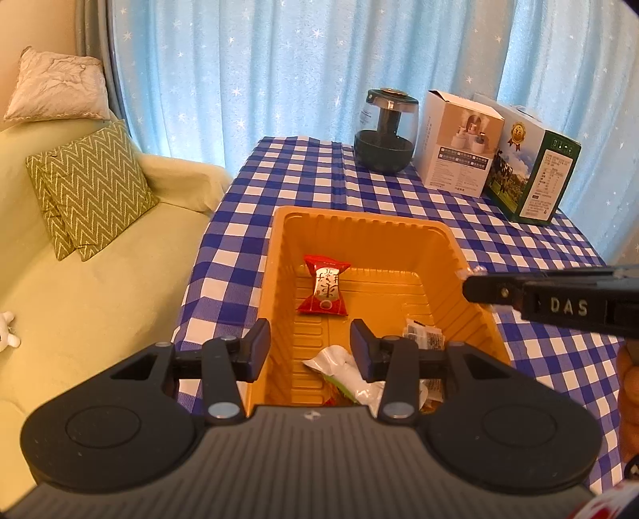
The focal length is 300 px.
The spot at pixel <537, 228> is at a depth of 19.4 inches.
The range from the camera to the spot at pixel <407, 312> is 12.7 inches.
From the lens, the spot at pixel <203, 157> is about 42.3 inches away.
The spot at pixel <447, 60> appears at a camera distance of 25.5 inches.
Relative to the camera, the spot at pixel <237, 275> sits at a depth of 13.1 inches.
The range from the camera to the spot at pixel <87, 371> is 20.4 inches.
Taking depth into account, the spot at pixel <87, 371> and the spot at pixel <203, 157> are 34.2 inches apart.
